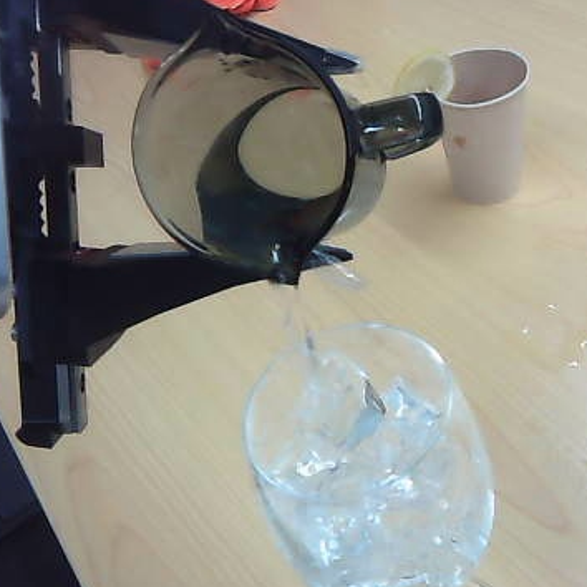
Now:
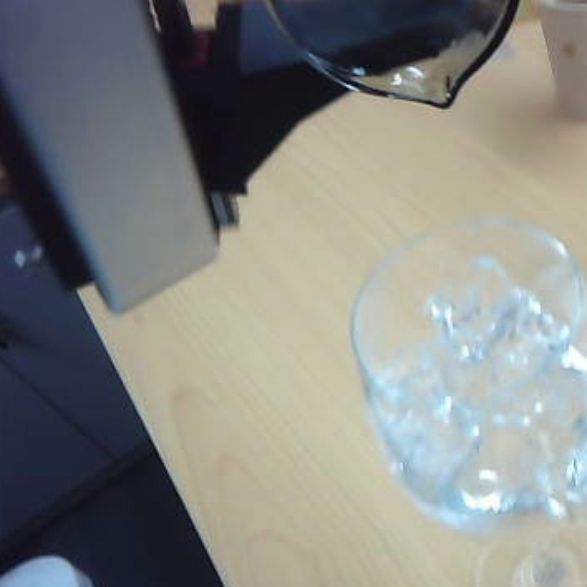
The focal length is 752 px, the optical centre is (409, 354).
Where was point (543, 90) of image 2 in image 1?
[438, 173]
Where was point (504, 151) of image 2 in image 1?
[403, 228]
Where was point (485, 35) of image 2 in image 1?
moved
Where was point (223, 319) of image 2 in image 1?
[123, 385]
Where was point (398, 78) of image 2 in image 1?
moved
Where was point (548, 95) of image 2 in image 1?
[443, 178]
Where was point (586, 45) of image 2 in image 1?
[476, 137]
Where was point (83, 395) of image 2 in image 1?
out of view
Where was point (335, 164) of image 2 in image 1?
hidden
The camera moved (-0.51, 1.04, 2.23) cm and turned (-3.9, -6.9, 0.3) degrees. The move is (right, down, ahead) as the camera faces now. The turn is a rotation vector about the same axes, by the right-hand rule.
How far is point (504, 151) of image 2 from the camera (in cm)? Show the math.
Match in image 1: (403, 228)
Lens distortion: small
Without the rotation = (403, 228) rotated by (3.9, 6.9, -0.3) degrees = (494, 173)
Disparity in y = 173 − 151 = 22 px
Pixels from centre = 173 − 354 = -181 px
Depth = (focal length × move down − pixels from centre × move ahead) / disparity = (752 × 1.04 − (-181) × 2.23) / 22 = (782.08 − (-403.63)) / 22 = 1185.71 / 22 = 53.9 cm
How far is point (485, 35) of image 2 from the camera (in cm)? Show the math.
Match in image 1: it moved, so can't triangulate
Depth by eye ≈ 18.1 cm
